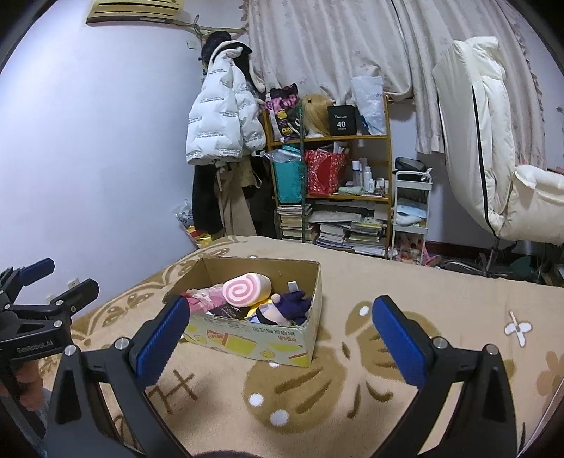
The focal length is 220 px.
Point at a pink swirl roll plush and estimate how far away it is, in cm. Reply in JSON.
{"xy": [247, 290], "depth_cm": 35.8}
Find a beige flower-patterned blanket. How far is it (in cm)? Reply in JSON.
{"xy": [339, 406], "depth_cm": 22.1}
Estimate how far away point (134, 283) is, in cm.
115.2
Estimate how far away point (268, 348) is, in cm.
28.6
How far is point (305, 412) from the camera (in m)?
0.22
